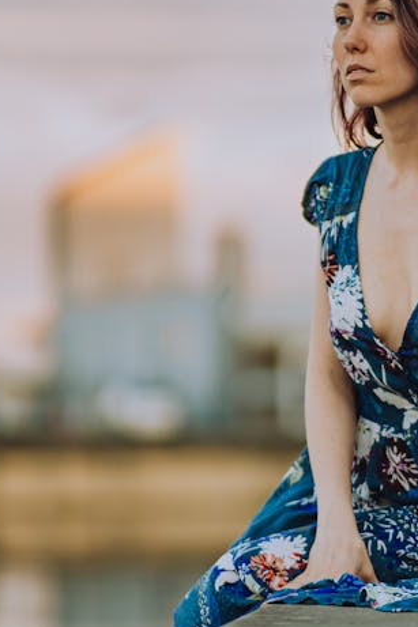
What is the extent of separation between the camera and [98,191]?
45.4 metres

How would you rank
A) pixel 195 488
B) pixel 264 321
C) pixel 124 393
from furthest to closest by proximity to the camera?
pixel 264 321 > pixel 124 393 > pixel 195 488

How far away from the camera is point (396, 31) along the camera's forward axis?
11.1 feet

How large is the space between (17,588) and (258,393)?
14.9 m

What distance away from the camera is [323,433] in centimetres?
349

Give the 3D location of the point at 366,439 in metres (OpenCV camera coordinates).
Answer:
(0.26, 0.21, 3.60)

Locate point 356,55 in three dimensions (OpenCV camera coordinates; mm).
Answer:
(235, -413, 3419)

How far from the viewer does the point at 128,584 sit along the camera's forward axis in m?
16.3

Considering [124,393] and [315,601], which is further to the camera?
[124,393]

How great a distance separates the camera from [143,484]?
20181 millimetres

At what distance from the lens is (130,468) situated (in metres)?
20.3

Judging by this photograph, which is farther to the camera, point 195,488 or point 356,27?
point 195,488

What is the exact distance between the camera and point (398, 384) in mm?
3501

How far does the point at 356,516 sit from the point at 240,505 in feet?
52.9

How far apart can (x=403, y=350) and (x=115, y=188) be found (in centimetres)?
4208

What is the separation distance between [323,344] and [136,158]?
143 feet

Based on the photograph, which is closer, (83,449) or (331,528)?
(331,528)

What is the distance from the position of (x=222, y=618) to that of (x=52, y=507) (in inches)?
684

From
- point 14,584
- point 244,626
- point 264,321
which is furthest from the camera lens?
point 264,321

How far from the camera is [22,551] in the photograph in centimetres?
1983

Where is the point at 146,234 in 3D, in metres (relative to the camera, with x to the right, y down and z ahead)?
(-1.31, -1.65, 44.91)

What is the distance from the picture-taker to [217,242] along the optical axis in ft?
127

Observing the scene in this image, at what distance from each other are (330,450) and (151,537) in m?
16.7
